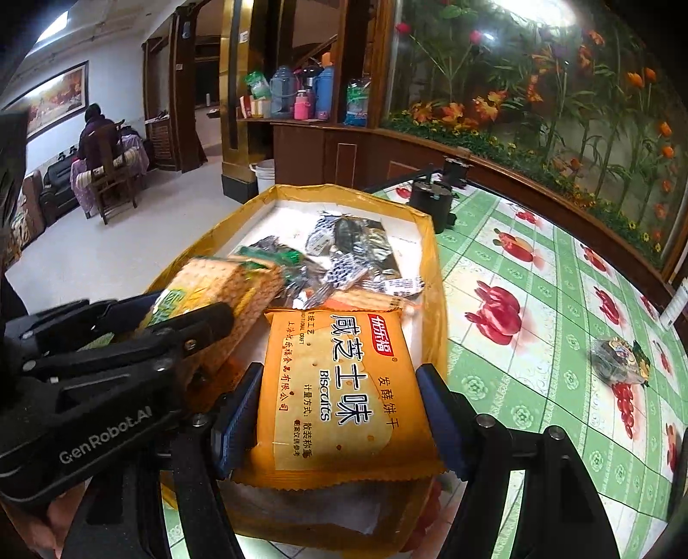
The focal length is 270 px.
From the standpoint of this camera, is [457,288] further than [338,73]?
No

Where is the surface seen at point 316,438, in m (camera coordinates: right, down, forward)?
(-0.009, 0.051, 0.086)

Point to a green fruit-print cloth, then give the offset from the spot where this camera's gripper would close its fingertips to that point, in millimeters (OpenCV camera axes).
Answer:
(538, 301), offset (237, -31, 122)

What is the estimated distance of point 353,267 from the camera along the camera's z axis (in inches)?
8.18

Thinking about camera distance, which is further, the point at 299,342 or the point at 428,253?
the point at 428,253

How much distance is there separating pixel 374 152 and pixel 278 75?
810 mm

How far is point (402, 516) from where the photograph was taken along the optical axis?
0.083 m

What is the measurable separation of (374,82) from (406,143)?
0.395 m

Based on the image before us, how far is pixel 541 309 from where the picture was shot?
0.242m

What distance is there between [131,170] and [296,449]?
316.5cm

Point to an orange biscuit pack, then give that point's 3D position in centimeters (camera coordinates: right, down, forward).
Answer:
[339, 387], at (0.0, 3.7, 10.4)

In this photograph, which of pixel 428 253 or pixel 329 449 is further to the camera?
pixel 428 253

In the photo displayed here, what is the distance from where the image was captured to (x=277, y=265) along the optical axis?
174 millimetres

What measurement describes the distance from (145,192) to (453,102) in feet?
10.603

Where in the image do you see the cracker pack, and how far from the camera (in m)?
(224, 283), 0.135 m

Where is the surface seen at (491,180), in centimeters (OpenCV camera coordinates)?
(71.0, -54.5, 100.4)

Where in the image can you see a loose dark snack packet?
(619, 357)

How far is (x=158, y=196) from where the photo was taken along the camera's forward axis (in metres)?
2.236

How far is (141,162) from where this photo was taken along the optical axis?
204.9cm

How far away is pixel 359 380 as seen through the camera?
10.8 centimetres

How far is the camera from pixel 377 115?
1.172 metres
